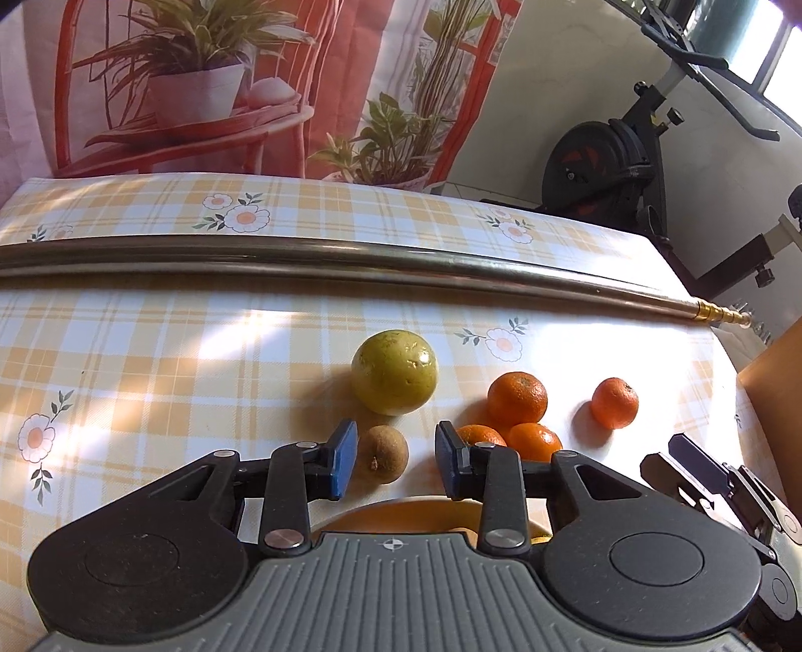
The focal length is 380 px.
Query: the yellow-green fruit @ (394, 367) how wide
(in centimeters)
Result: The true width of the yellow-green fruit @ (394, 367) is 4.5 cm.
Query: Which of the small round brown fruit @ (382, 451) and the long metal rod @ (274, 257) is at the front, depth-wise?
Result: Between the small round brown fruit @ (382, 451) and the long metal rod @ (274, 257), the lens is nearest to the small round brown fruit.
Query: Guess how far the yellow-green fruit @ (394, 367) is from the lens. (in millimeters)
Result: The camera is separated from the yellow-green fruit @ (394, 367) by 187 mm.
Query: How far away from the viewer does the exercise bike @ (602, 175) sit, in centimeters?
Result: The range from the camera to the exercise bike @ (602, 175) is 96.6 cm.
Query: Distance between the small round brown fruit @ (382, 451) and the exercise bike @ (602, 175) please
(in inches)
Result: As the crow flies, the small round brown fruit @ (382, 451) to the exercise bike @ (602, 175) is 46.4 in.
